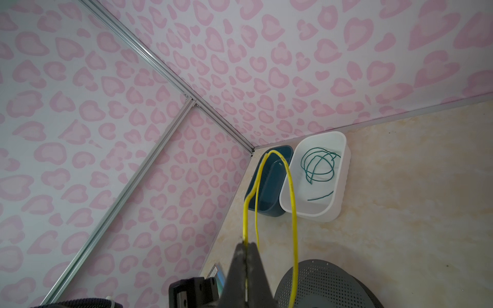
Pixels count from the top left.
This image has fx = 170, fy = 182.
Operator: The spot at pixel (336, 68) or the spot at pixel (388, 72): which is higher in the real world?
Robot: The spot at pixel (336, 68).
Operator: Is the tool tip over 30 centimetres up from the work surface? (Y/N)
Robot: Y.
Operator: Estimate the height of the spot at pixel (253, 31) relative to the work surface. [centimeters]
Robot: ~38.4 centimetres.
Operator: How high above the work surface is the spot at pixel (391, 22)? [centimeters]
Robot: ~21.5 centimetres.
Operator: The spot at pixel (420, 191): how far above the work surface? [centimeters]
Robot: ~0.0 centimetres.
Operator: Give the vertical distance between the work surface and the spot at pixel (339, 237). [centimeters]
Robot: ~0.0 centimetres.
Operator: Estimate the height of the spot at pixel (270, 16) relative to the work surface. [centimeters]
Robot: ~37.9 centimetres.
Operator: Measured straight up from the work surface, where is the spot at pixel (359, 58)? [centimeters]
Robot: ~17.7 centimetres.
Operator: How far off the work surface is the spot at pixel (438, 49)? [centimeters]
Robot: ~12.2 centimetres.
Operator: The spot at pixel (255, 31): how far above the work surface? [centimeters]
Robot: ~38.0 centimetres.
